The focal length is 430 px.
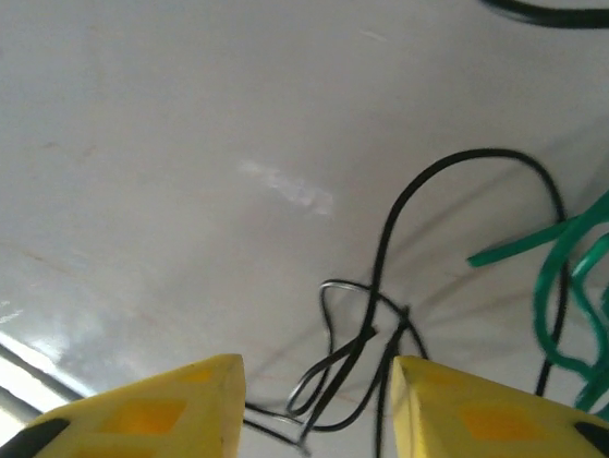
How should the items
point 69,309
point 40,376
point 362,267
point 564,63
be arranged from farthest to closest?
1. point 40,376
2. point 69,309
3. point 362,267
4. point 564,63

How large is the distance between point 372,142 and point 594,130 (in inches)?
1.80

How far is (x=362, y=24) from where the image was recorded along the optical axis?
0.306 feet

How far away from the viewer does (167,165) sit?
0.420 feet

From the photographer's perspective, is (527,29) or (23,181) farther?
(23,181)

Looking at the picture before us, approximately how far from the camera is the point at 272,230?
0.122 metres

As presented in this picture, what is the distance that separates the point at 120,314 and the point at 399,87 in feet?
0.423

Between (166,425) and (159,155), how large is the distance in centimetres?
8.0

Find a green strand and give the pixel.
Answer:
[576,277]

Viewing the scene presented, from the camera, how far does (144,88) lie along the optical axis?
122 millimetres

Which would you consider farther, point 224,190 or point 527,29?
point 224,190

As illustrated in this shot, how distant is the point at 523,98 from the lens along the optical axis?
0.283ft

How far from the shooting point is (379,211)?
0.107m

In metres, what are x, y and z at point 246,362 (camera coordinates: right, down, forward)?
(-0.019, 0.045, 0.144)

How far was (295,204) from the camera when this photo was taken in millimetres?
116

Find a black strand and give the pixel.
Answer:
(375,310)

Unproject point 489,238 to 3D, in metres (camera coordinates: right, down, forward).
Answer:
(0.043, 0.002, 0.099)

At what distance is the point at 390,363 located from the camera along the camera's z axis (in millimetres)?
122

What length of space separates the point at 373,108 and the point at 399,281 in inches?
1.76
